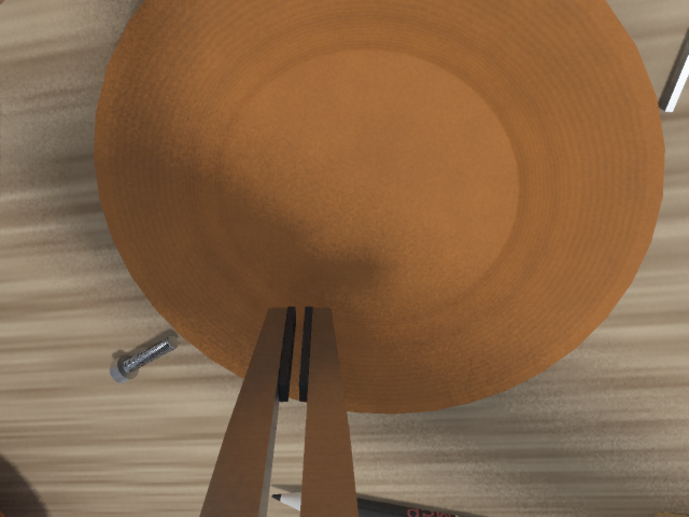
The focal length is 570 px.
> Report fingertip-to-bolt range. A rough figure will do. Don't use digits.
seventy-three millimetres
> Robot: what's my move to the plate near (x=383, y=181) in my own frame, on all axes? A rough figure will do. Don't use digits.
twenty-five millimetres right; forty-three millimetres up; two millimetres forward
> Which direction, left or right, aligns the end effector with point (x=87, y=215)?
left
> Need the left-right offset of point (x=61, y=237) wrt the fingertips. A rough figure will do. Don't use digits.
eighty millimetres left
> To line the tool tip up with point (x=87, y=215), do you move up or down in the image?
up
